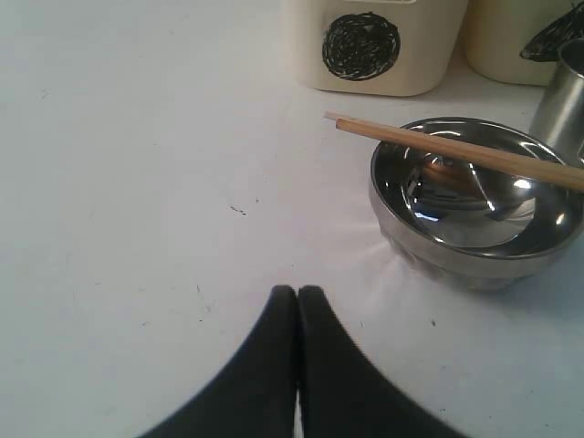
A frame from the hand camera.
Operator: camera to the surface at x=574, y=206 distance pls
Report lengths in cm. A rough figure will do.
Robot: 24 centimetres
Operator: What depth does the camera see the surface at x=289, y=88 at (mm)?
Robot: 449 millimetres
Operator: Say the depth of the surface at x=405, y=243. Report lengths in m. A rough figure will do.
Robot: 0.24 metres
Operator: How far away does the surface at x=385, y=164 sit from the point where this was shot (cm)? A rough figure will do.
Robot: 28 centimetres
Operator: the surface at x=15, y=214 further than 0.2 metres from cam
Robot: yes
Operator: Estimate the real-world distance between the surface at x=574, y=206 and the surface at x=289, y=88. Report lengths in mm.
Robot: 283 millimetres
